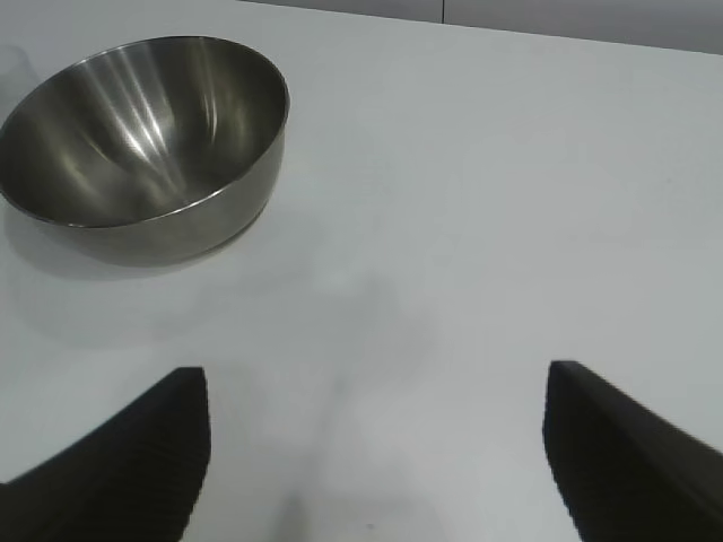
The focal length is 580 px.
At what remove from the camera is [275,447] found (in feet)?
1.128

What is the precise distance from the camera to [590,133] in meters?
0.537

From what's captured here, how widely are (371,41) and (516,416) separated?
0.460 metres

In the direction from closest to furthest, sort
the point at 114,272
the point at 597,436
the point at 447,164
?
1. the point at 597,436
2. the point at 114,272
3. the point at 447,164

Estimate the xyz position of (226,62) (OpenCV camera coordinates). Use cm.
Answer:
(-11.7, -16.5, 49.2)

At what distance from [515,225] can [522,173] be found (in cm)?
6.4

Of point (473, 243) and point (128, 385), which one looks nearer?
point (128, 385)

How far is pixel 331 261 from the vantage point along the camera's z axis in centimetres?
43.9

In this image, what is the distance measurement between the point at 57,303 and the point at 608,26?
622 millimetres

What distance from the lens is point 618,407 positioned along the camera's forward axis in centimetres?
9.7

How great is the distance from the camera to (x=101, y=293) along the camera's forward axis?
422mm

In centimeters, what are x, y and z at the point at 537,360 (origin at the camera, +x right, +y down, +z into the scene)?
(11.2, 6.7, 38.0)

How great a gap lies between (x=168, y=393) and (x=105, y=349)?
0.321 m

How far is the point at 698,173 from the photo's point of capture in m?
0.498

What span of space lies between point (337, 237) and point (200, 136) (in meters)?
0.165

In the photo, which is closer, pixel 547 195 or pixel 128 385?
pixel 128 385

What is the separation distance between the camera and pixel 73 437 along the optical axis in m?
0.350

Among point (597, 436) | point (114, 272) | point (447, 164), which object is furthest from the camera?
point (447, 164)

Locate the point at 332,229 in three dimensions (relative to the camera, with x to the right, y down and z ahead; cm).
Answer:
(-2.6, -2.3, 46.1)

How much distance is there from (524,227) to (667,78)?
0.276m

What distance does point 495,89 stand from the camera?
0.587m

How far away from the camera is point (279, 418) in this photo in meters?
0.356

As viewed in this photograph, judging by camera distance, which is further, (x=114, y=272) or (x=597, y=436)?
(x=114, y=272)
